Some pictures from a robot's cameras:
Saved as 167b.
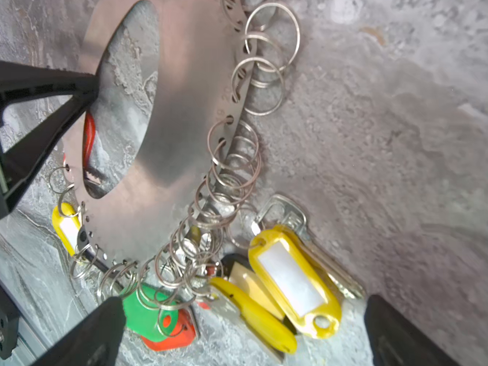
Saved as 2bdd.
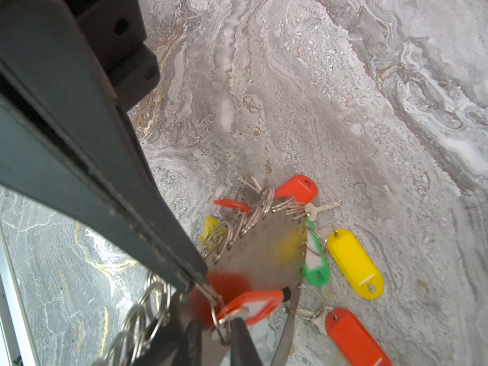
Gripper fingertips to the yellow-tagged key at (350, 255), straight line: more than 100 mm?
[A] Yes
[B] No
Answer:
[A]
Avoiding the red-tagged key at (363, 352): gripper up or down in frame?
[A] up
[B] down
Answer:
[A]
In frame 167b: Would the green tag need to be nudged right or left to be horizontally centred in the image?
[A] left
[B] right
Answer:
[B]
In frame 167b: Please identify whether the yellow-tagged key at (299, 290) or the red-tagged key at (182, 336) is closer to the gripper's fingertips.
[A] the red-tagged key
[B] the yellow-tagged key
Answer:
[B]
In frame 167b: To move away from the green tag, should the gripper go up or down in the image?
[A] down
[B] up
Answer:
[B]
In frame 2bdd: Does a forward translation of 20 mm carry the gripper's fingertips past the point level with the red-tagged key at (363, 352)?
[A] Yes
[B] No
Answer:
[B]
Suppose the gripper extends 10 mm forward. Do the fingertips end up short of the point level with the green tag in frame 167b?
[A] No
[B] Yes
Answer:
[B]
